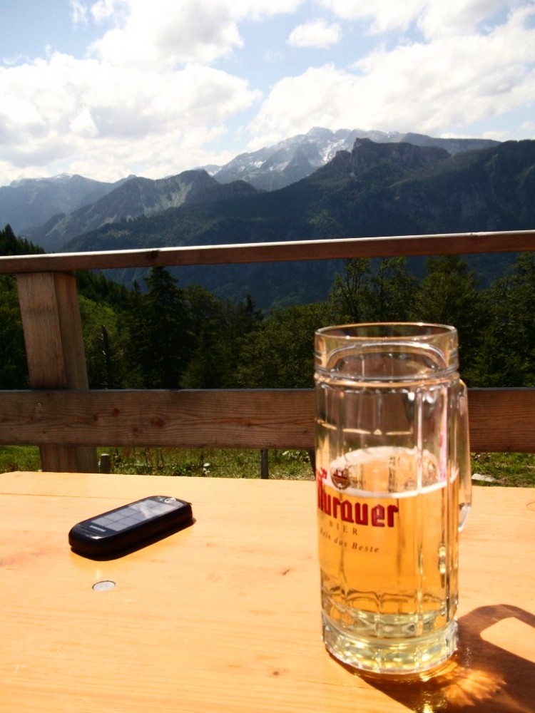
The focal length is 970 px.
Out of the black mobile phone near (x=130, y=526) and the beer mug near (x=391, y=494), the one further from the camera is the black mobile phone.
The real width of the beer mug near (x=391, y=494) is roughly 3.3 inches.
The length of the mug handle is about 3.3 inches.
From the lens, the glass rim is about 22.9 inches away.
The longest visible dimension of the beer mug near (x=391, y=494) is 7.6 inches.
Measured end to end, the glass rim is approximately 3.3 inches.
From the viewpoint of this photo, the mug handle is 21.4 inches away.
